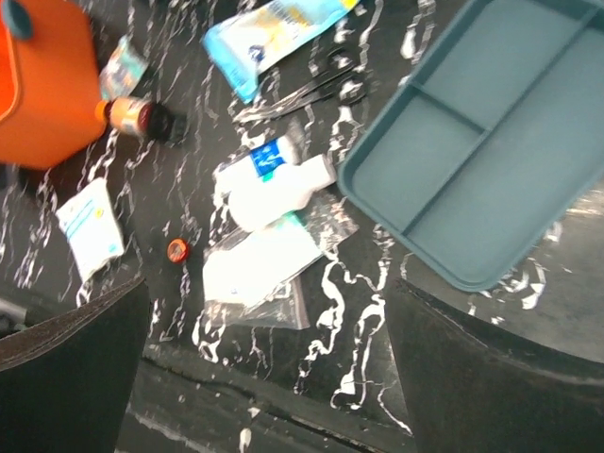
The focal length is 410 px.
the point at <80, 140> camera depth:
53.0 cm
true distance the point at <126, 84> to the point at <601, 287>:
53.4 cm
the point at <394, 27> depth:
38.4 cm
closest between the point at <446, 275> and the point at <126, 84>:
The point at <446, 275>
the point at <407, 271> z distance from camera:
36.4 cm
